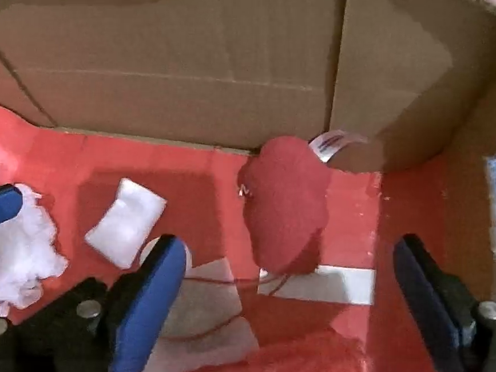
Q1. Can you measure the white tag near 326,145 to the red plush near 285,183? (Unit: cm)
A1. I'd say 3.2 cm.

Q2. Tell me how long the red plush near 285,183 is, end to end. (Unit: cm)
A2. around 7.4 cm

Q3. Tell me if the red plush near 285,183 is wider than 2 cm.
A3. Yes.

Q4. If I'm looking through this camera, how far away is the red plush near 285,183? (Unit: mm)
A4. I'd say 180 mm.

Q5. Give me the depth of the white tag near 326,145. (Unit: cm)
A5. It's 19.0 cm away.

